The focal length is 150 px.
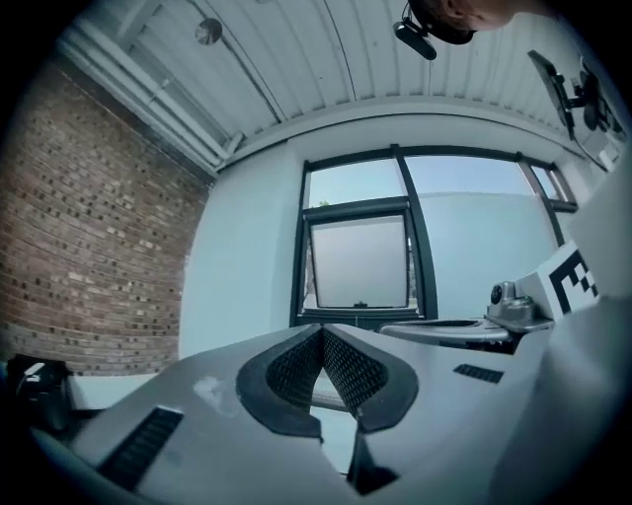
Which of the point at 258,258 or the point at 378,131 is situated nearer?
the point at 258,258

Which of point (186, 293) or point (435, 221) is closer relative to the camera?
point (435, 221)

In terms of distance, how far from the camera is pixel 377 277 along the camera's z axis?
1.211m

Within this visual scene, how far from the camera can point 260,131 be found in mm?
1362

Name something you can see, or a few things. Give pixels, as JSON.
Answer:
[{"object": "window", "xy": [360, 257]}]

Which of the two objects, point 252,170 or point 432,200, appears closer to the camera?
point 432,200

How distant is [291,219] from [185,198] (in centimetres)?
123.0

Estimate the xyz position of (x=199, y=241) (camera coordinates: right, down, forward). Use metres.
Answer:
(-1.200, -0.108, 1.266)

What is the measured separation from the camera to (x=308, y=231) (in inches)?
49.90

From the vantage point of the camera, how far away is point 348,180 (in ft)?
4.370

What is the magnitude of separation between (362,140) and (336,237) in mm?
1006

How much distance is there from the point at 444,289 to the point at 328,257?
3.068ft

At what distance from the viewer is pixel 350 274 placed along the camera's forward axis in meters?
1.279

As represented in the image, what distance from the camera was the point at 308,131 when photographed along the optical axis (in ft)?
4.042

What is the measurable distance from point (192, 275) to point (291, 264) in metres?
1.011

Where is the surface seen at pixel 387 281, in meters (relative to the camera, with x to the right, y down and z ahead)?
(0.577, 0.252, 1.187)

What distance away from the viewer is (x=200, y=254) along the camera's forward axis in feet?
3.905

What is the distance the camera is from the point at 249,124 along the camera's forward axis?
1267 mm
